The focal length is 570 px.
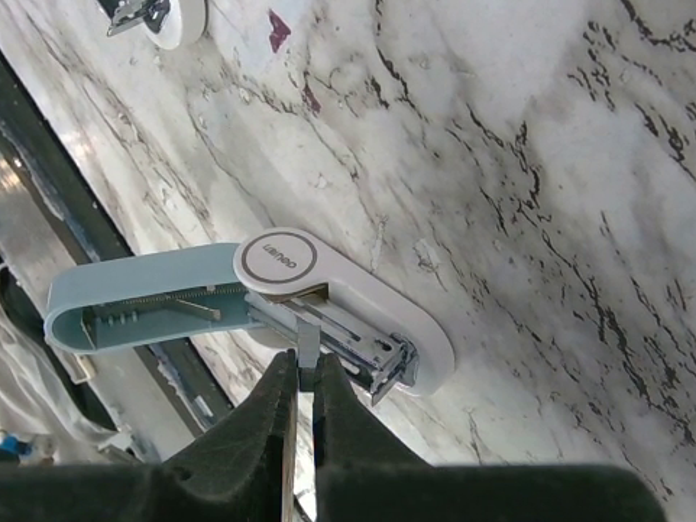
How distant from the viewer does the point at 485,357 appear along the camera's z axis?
13.8 cm

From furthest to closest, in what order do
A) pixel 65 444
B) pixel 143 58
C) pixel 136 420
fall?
1. pixel 65 444
2. pixel 136 420
3. pixel 143 58

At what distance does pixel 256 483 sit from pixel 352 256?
0.10 meters

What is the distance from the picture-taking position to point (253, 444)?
0.08 meters

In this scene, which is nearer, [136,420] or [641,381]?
[641,381]

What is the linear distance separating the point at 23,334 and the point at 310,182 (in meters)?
1.04

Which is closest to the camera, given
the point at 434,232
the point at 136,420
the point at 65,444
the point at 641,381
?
the point at 641,381

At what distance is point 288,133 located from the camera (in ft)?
0.49

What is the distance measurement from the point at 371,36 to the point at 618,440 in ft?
0.32

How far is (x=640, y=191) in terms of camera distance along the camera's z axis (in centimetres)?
9.0

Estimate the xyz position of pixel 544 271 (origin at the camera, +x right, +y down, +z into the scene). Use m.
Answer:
(0.039, 0.002, 0.112)

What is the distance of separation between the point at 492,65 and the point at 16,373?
115.0 cm

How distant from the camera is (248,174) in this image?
6.92 inches

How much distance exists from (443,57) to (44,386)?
1.13 metres

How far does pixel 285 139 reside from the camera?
152 millimetres

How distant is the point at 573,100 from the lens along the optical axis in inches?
3.58

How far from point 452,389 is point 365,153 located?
0.07m

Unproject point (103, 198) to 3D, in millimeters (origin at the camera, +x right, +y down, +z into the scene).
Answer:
(-130, -33, 301)

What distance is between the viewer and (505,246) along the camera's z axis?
116 millimetres

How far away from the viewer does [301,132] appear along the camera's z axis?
0.15 m

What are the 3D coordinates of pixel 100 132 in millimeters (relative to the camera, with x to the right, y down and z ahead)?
(-109, -57, 250)

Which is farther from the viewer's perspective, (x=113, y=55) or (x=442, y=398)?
(x=113, y=55)
